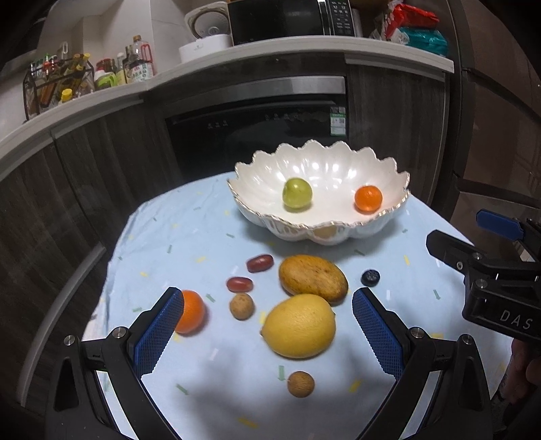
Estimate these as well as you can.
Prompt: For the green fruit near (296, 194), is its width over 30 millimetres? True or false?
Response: true

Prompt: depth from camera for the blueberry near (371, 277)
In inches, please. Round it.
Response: 8 inches or so.

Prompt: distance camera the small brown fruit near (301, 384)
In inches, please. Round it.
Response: About 5 inches from the camera.

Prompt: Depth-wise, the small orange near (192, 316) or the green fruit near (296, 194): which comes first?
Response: Should be the small orange.

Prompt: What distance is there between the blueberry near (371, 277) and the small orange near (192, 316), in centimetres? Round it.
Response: About 19 centimetres apart.

